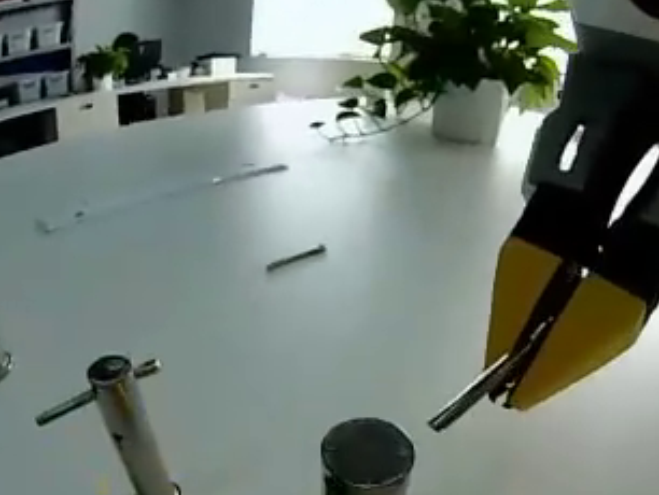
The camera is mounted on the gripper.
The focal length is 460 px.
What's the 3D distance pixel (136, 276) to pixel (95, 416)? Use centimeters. It comes to 13.3 centimeters.
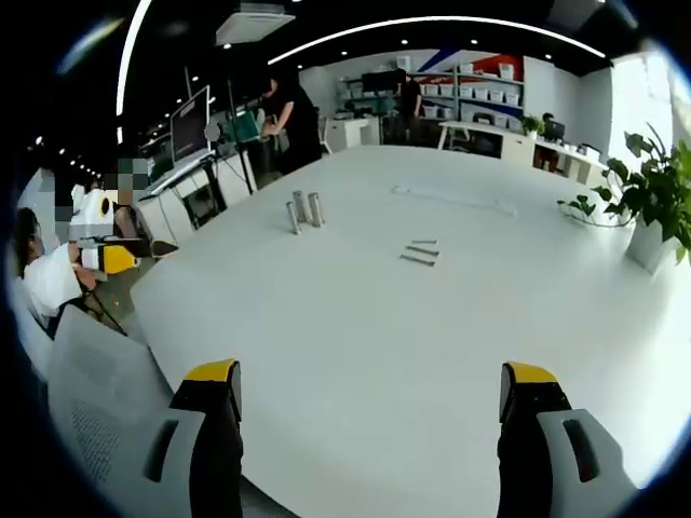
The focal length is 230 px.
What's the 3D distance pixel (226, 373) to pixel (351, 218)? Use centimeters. It comes to 40.3 centimeters.
